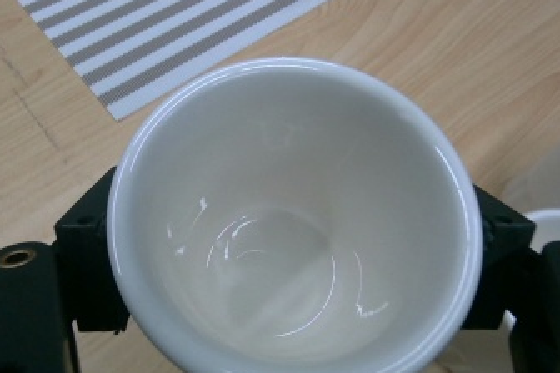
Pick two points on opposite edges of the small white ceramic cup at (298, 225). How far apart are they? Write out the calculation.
Actual size ≈ 7.6 cm
Opposite edges: (107, 225), (479, 225)
Size in pixels = 479 − 107 = 372 px
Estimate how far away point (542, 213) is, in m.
0.13
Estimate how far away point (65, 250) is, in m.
0.08
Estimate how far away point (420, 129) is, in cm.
8.2
